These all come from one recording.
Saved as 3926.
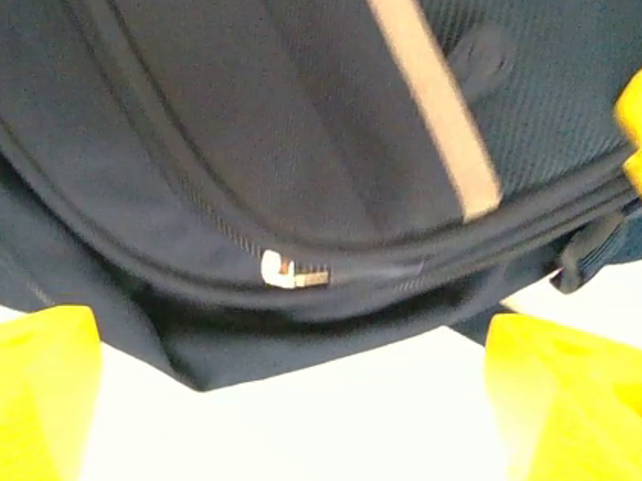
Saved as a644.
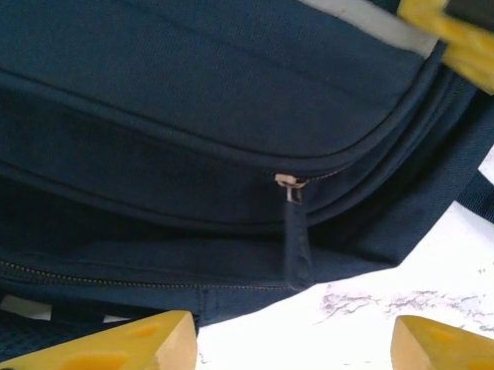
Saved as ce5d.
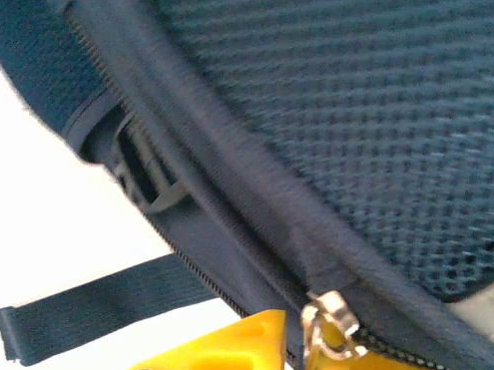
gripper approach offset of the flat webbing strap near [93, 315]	65 millimetres
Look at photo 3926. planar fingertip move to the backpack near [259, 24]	left 9 millimetres / up 40 millimetres
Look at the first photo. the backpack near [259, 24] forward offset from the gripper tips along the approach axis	65 millimetres
